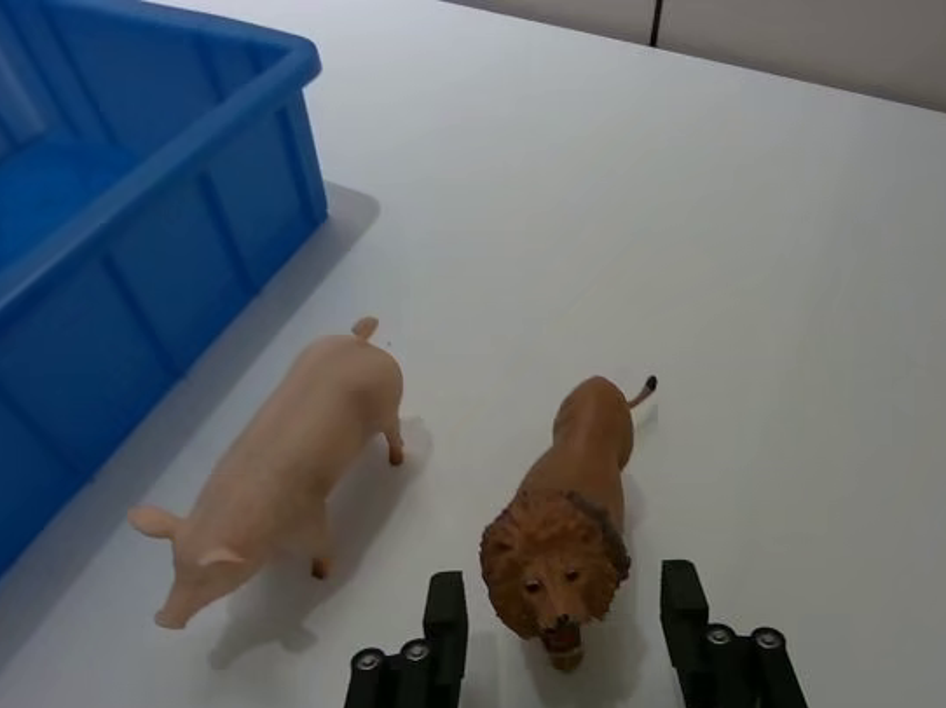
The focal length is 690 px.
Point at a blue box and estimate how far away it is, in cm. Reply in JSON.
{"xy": [156, 187], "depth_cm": 20.3}
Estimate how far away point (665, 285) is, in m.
0.29
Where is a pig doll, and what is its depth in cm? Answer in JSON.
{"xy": [257, 510], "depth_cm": 16.7}
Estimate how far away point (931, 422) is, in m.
0.24
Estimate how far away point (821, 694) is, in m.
0.18
